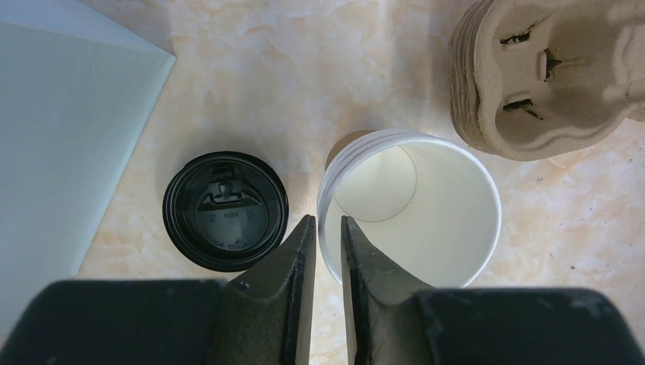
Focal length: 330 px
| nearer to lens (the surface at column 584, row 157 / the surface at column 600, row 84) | the surface at column 600, row 84 |
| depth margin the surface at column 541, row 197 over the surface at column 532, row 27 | 0.092 m |
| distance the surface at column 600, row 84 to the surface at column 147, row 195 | 0.340 m |
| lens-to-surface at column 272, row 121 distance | 0.263 m |
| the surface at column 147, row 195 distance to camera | 0.272 m |
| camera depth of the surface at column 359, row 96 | 0.263 m |
